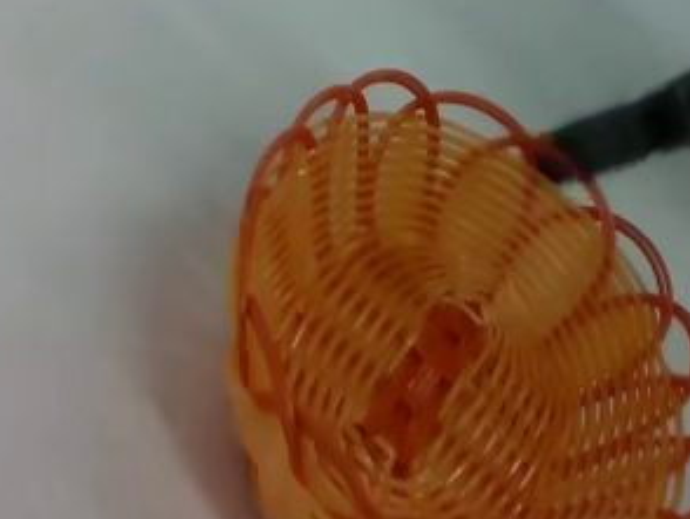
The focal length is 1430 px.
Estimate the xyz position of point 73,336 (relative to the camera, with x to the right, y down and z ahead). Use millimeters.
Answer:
(-62, 18, 329)

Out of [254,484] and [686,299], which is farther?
[686,299]

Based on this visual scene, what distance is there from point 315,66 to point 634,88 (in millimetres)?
195

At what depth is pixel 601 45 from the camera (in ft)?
2.064

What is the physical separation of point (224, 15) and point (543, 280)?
141 mm

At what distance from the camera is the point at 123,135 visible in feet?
1.284

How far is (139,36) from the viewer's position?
0.429 meters

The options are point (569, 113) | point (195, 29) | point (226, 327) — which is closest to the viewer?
point (226, 327)

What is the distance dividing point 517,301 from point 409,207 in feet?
0.134

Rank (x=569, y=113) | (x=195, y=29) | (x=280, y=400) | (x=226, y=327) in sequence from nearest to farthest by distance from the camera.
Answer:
(x=280, y=400)
(x=226, y=327)
(x=195, y=29)
(x=569, y=113)

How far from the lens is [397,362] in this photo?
0.381 meters

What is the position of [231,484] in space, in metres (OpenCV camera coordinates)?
(-0.026, 0.051, 0.325)

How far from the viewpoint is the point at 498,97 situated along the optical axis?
21.10 inches

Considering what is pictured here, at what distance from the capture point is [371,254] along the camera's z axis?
15.75 inches

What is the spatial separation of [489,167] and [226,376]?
109mm

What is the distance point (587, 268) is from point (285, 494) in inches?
5.29

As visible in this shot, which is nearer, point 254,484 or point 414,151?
point 254,484

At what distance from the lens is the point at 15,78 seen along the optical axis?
38.1cm

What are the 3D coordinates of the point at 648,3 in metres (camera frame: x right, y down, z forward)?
(0.150, -0.127, 0.700)

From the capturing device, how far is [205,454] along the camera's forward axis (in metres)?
0.328

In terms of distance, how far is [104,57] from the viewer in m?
0.411

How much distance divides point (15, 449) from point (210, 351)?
0.216 feet

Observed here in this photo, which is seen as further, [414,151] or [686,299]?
[686,299]
